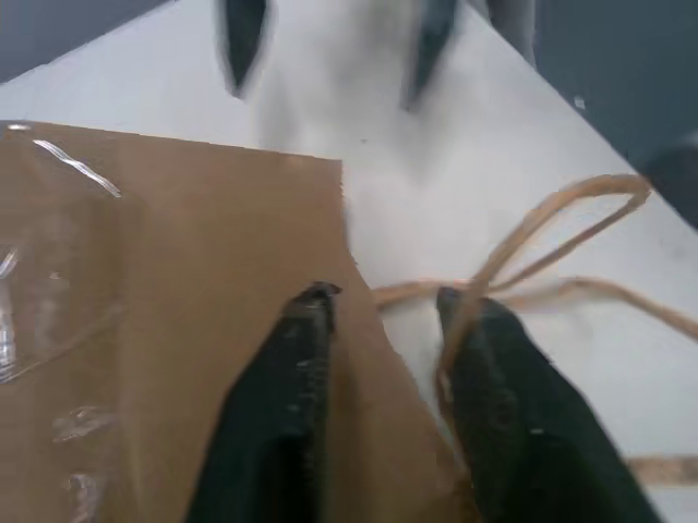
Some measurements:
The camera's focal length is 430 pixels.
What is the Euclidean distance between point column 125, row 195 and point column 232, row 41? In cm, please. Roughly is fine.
8 cm
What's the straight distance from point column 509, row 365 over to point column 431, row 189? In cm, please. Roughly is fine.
12 cm
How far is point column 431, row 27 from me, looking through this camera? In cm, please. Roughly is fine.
14 cm
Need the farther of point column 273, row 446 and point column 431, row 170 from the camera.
point column 431, row 170
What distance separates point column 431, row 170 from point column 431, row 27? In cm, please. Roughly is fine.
6 cm
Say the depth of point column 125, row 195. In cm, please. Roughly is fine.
13 cm
